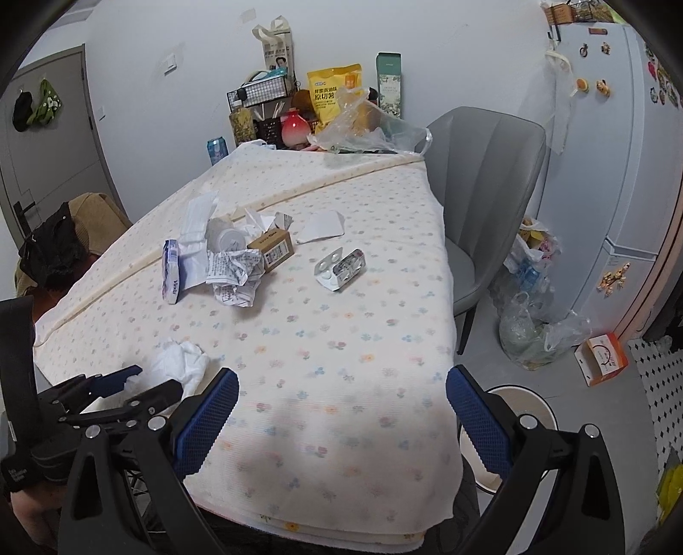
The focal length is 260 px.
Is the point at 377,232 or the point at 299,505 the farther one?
the point at 377,232

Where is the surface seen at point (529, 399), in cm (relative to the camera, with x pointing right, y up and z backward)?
(41.6, -26.2, -42.4)

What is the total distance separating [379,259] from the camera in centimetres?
29.2

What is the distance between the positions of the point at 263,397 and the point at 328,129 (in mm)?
499

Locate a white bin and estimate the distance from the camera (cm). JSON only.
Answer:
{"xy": [519, 406], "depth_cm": 44.5}

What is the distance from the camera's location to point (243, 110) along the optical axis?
2.546 feet

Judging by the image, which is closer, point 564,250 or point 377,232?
point 377,232

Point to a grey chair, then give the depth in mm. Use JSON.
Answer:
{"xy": [483, 179], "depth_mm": 663}

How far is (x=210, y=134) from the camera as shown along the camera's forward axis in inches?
41.74

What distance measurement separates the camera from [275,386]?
0.18m

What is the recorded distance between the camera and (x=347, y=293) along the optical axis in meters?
0.26

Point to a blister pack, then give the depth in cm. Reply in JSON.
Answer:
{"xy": [341, 269], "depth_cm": 24.4}

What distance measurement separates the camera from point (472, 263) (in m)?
0.73

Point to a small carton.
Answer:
(603,359)

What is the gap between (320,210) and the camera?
1.327 feet

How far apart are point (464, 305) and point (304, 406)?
0.59 m

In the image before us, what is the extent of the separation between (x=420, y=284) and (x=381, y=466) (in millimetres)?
175

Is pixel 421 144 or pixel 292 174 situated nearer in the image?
pixel 421 144

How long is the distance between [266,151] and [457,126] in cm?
60.4

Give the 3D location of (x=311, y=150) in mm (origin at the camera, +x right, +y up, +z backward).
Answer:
(-92, 400, -758)

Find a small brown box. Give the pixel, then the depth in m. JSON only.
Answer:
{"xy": [273, 248], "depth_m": 0.287}

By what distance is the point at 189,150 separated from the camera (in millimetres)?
1120

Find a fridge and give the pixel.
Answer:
(615, 149)
